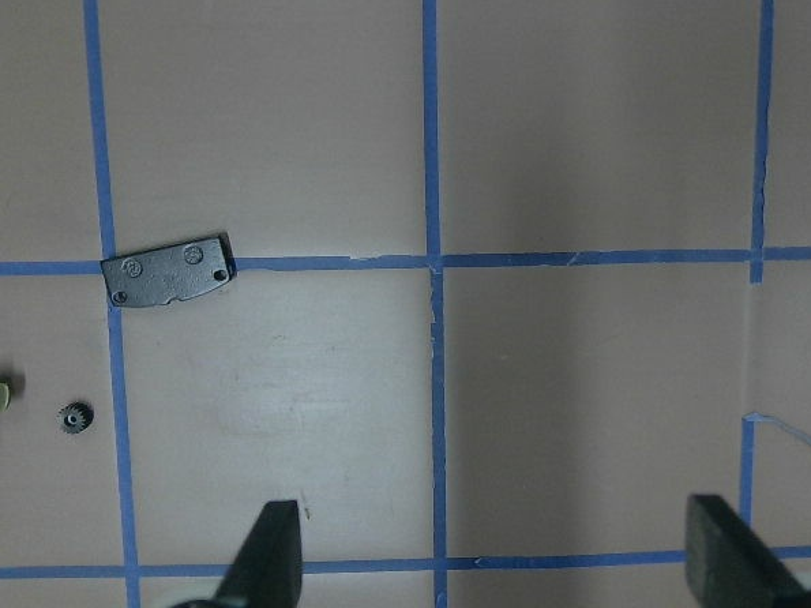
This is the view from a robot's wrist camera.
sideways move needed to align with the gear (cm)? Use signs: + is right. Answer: -28.4
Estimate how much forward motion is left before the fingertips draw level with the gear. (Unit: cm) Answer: 29.9
